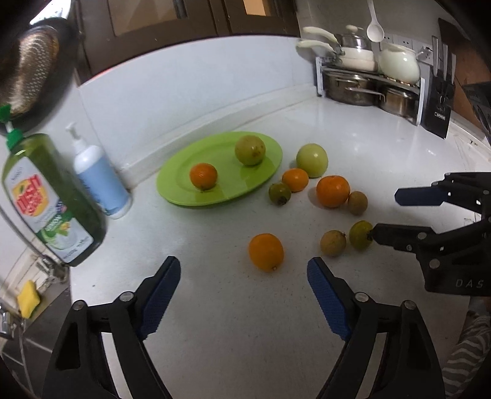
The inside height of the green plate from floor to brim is 0.6 in.
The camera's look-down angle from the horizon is 42 degrees.
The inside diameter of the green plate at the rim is 7.7 in.
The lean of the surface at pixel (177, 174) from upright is 67 degrees.
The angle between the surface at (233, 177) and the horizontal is 3 degrees.
